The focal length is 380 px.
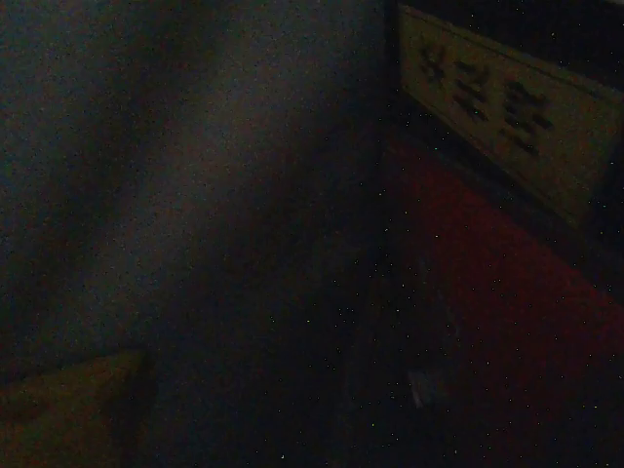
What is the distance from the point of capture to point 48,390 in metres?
0.071

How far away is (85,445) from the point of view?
6.9 centimetres

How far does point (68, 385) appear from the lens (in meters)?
0.072
